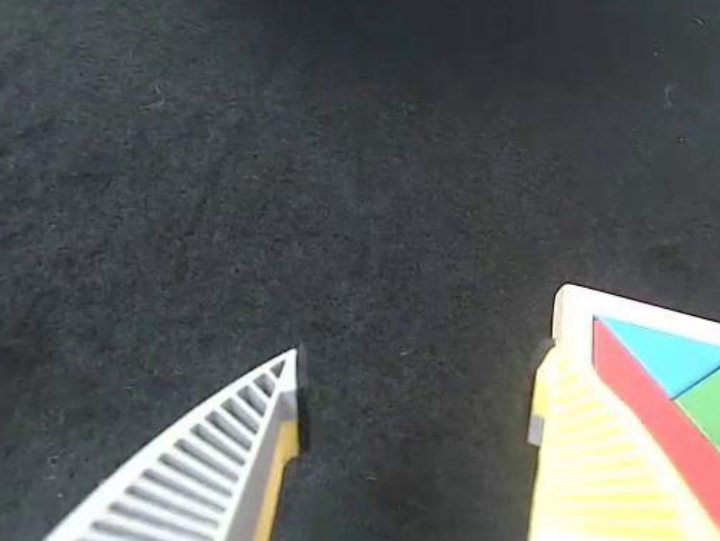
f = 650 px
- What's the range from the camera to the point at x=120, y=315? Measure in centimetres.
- Approx. 20.0 cm
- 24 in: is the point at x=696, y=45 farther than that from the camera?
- No
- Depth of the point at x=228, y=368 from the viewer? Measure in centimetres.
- Approx. 19.6 cm
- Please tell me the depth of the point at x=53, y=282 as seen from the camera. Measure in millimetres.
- Approx. 202 mm
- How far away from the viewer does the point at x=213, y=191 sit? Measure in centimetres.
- Approx. 23.2 cm
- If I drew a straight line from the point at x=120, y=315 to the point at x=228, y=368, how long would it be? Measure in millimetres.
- Approx. 38 mm
